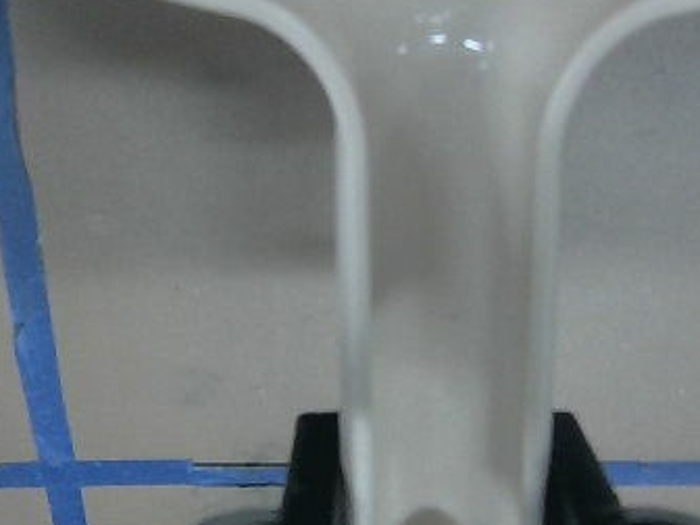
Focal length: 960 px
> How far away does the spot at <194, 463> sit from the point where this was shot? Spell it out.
Twenty-seven centimetres
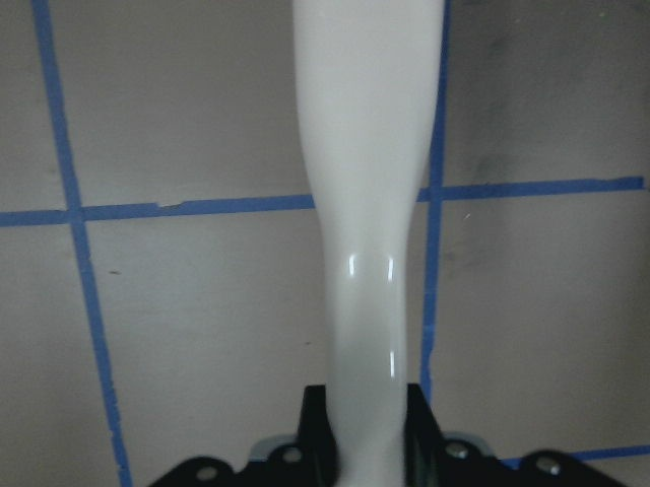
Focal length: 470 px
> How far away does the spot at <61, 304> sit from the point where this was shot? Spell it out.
Thirty-three centimetres
